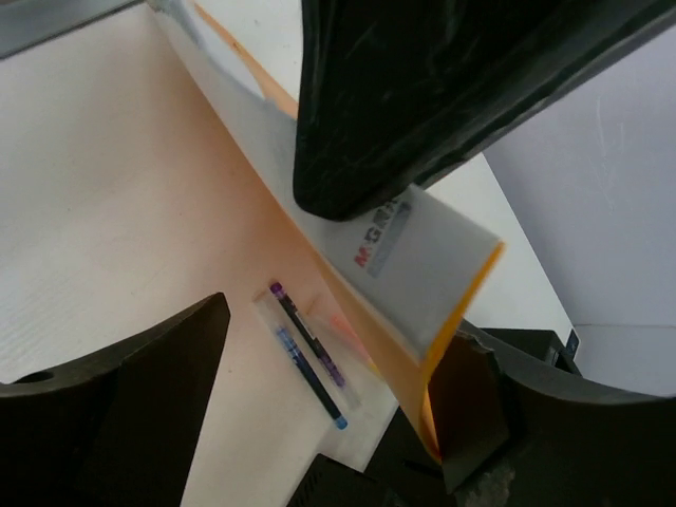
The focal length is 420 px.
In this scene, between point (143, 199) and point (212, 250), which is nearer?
point (143, 199)

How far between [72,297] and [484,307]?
44.9cm

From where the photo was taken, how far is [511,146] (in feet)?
1.875

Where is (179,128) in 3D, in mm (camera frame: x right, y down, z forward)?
(-120, -99, 309)

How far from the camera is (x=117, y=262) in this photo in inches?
10.81

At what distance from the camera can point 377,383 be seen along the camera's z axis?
1.334 ft

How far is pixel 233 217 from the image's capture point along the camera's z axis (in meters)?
0.329

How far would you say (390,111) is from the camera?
64mm

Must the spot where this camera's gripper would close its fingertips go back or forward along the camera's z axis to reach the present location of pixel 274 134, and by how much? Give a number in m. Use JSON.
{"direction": "back", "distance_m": 0.052}

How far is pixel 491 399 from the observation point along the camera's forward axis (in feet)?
0.266

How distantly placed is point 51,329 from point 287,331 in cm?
16.7

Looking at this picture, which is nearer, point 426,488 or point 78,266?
point 78,266

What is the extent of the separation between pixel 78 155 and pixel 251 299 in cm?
15.6

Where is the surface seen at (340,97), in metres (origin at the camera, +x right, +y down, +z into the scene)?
(0.000, -0.027, 0.068)

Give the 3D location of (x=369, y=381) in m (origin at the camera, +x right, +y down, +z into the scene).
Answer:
(0.030, 0.118, 0.400)

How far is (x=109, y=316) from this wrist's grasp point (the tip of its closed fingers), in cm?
18.7

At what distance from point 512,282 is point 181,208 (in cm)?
46.1

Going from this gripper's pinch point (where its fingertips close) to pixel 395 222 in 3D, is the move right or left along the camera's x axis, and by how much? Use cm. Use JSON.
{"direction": "right", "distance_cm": 1.7}

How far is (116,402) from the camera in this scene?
78 mm

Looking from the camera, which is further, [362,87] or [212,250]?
[212,250]

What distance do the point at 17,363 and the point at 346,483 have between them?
0.234 metres

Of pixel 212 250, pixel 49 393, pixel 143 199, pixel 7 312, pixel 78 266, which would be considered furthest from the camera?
pixel 212 250

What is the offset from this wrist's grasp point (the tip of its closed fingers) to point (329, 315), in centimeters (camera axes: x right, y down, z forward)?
(-0.2, 3.4, 22.7)

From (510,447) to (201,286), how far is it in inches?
10.65

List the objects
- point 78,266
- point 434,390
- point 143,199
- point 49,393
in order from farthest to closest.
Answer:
point 143,199, point 78,266, point 434,390, point 49,393

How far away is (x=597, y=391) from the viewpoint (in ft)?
0.226

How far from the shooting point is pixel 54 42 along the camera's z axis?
26.3cm
